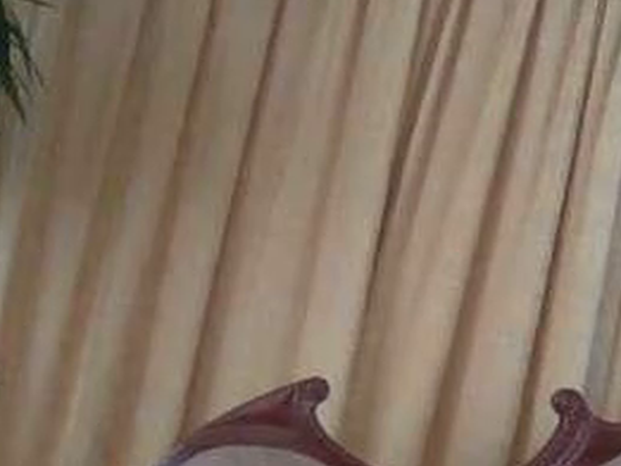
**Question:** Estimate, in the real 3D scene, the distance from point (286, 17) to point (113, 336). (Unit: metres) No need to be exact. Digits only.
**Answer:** 1.0

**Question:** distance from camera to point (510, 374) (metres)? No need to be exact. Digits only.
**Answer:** 2.5

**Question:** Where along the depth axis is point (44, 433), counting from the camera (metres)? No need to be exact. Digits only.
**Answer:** 2.5

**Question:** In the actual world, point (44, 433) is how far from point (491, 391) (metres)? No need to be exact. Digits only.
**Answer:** 1.2

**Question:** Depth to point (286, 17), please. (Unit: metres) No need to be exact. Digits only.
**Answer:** 2.6

